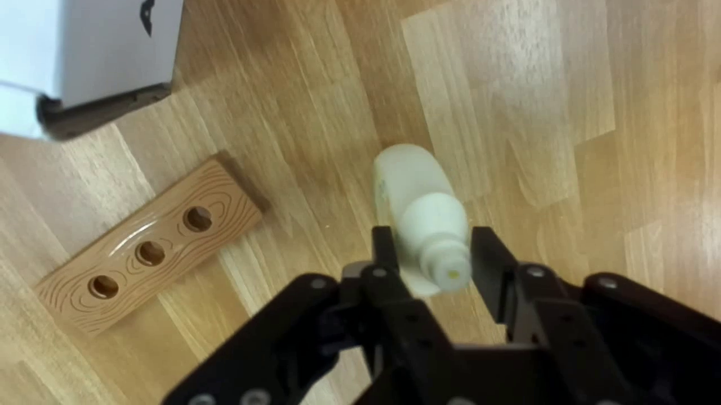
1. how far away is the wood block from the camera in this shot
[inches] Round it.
Around 8 inches.
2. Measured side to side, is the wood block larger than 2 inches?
Nope.
